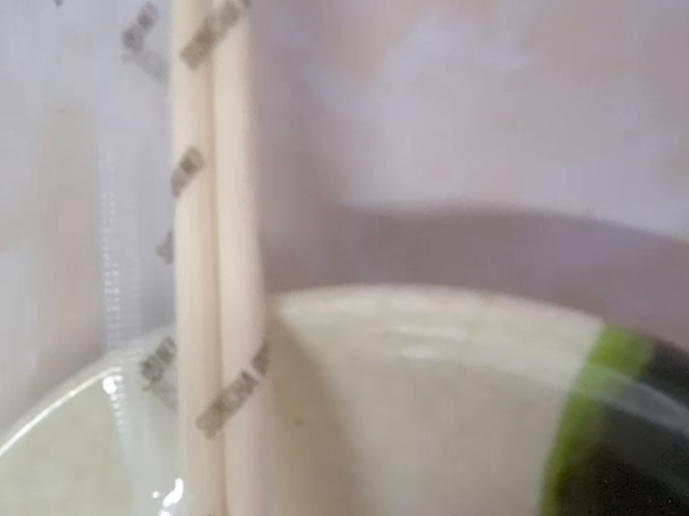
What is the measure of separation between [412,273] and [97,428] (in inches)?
1.87

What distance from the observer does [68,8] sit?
4.31 inches

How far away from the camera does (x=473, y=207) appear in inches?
3.92

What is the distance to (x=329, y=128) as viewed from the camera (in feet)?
0.337

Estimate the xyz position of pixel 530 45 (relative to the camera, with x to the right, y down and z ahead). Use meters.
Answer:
(0.023, -0.025, 0.101)

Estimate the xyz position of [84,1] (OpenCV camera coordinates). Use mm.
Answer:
(-41, -36, 109)

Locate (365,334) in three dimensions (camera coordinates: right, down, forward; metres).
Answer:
(0.002, 0.009, 0.086)

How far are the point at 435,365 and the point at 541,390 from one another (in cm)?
1.2

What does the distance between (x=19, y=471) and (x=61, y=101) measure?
0.054 metres

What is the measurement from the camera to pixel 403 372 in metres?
0.087

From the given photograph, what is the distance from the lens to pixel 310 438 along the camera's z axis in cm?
9.0

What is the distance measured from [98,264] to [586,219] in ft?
0.227

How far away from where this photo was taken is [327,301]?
85 mm

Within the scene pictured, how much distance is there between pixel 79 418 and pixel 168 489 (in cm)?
1.6

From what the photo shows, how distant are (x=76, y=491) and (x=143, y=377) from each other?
0.060 ft

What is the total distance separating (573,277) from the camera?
0.320ft

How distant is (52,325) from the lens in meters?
0.104

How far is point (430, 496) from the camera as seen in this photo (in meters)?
0.089
